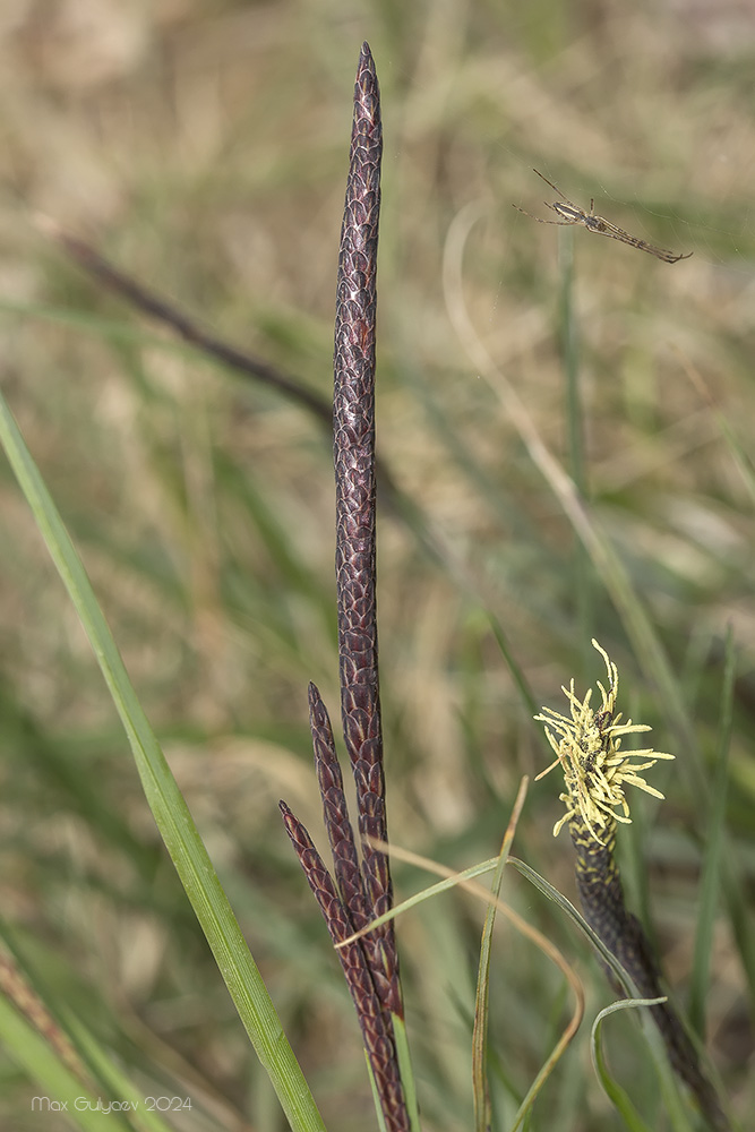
The dark brown stem at [360, 506] is how far from the camera?
approximately 69 mm
Judging from the image, how far is the spider at [595, 223] from the yellowish pollen cluster at [598, 757]?
approximately 32 mm
What depth would a depth sensor at the camera report for the yellowish pollen cluster at [598, 757]?
approximately 70 mm
Measure the dark brown stem at [360, 506] for me, longest side.
approximately 40 mm
